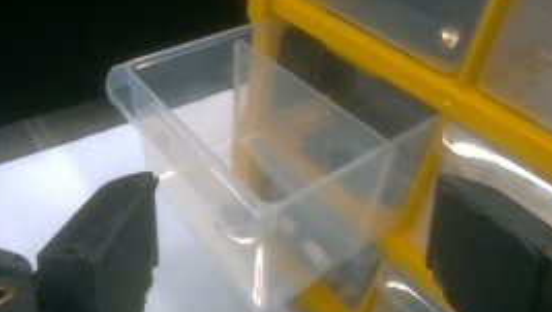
Q1. Estimate the distance between the camera and pixel column 346, row 1. Answer in a sentence.
A1. The camera's distance to pixel column 346, row 1 comes out to 23.1 cm.

Q2. Camera-to-pixel column 517, row 106 range? Answer in a sentence.
A2. The estimated depth of pixel column 517, row 106 from the camera is 18.0 cm.

Q3. Quick one: depth of pixel column 369, row 50? Answer in a sentence.
A3. Relative to the camera, pixel column 369, row 50 sits at a depth of 22.1 cm.

Q4. For this image, determine the depth of pixel column 77, row 104. Answer in a sentence.
A4. Seen from the camera, pixel column 77, row 104 lies at a depth of 144.4 cm.

Q5. I'm wondering how far pixel column 346, row 1 is from pixel column 517, row 106. Answer in a sentence.
A5. Going straight from pixel column 517, row 106 to pixel column 346, row 1 covers 9.8 cm.

Q6. What's the distance to pixel column 428, row 56 from the camera position? Answer in a sentence.
A6. The scene depth at pixel column 428, row 56 is 20.2 cm.

Q7. Estimate the real-world distance between pixel column 428, row 56 and pixel column 371, row 199. Answer in a sentence.
A7. The Euclidean distance from pixel column 428, row 56 to pixel column 371, row 199 measures 6.8 cm.

Q8. Of pixel column 371, row 199 and pixel column 267, row 13, which one is farther from the camera? Answer in a sentence.
A8. Between pixel column 267, row 13 and pixel column 371, row 199, the more distant from the lens is pixel column 267, row 13.

